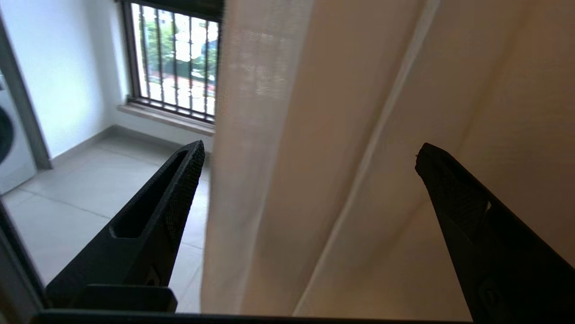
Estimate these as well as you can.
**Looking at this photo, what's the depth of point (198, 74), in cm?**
That's 218.1 cm.

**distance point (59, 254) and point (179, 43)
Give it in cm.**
Somewhere around 152.6 cm.

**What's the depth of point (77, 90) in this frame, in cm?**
I'd say 205.2 cm.

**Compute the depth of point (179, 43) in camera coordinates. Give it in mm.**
Depth: 2091 mm.

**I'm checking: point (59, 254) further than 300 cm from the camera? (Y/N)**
N.

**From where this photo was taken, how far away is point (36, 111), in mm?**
Close to 1827 mm.

